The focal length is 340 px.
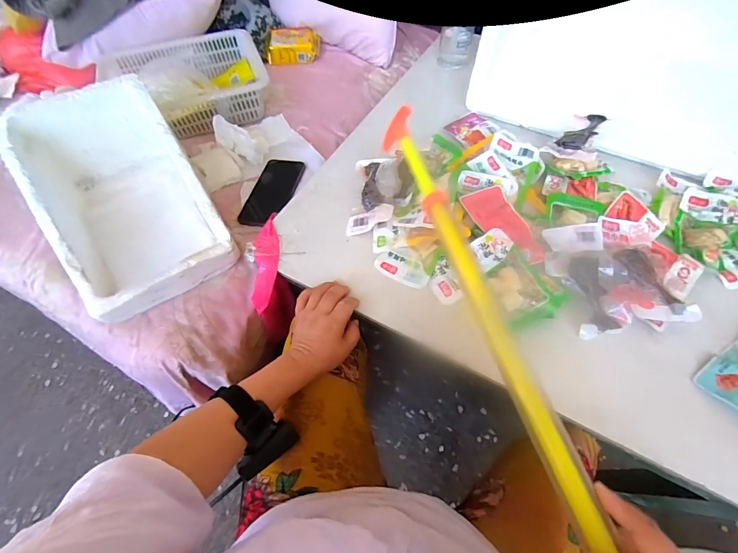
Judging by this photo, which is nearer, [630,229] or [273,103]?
[630,229]

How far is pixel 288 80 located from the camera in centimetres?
83.0

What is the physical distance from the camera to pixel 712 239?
490 millimetres

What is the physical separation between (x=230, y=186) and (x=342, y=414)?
1.494ft

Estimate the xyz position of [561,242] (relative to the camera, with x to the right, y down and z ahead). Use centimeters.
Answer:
(27.2, -4.8, 48.3)

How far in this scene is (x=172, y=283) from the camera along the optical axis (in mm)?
504

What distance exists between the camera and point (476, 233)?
1.634ft

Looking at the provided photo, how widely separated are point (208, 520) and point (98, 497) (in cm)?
9.3

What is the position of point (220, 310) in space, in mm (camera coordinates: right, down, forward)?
(-227, 52, 521)

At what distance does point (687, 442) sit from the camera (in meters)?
0.381

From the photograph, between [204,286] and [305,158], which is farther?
[305,158]

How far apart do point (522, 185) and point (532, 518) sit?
18.40 inches

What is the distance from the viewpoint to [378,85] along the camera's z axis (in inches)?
31.35

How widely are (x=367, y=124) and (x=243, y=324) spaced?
43.8 centimetres

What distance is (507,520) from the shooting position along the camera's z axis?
41.7 centimetres

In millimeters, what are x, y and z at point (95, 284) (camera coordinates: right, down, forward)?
(-394, 12, 494)

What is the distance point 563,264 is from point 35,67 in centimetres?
119.0

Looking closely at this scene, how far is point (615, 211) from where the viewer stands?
1.681ft

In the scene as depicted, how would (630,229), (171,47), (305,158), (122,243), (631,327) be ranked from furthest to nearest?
(171,47)
(305,158)
(122,243)
(630,229)
(631,327)

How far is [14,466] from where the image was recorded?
792mm

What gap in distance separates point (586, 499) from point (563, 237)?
0.333 metres

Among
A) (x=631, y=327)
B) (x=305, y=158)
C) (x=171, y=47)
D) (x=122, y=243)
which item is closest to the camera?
(x=631, y=327)

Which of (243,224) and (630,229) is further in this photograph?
(243,224)
